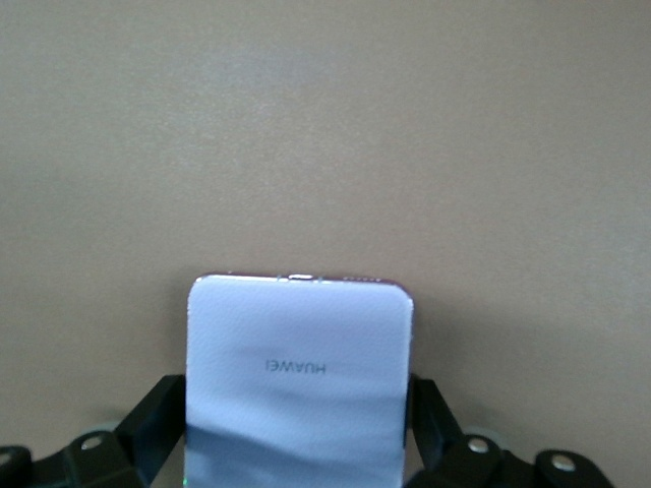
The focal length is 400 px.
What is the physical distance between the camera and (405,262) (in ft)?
0.484

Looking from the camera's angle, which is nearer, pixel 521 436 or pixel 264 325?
pixel 264 325

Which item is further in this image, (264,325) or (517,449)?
(517,449)

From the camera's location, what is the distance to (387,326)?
0.131 metres

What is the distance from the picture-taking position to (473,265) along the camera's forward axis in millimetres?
148

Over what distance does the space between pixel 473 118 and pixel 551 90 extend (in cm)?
3.2

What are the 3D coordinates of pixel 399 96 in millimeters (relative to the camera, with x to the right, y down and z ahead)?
(26, -56, 146)

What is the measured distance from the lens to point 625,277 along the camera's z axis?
15.0 centimetres

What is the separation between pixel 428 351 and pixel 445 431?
0.122ft

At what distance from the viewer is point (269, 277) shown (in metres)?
0.147

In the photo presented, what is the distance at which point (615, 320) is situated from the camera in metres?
0.150

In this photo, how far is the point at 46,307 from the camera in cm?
14.5

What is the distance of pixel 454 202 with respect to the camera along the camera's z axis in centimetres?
14.7

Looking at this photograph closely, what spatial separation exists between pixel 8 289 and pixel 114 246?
0.138 feet

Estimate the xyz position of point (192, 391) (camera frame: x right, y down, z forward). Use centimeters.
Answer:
(-4.6, 4.9, 13.2)

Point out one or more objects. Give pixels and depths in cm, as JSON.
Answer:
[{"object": "phone", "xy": [300, 377], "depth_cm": 13.1}]

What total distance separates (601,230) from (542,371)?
0.059 m
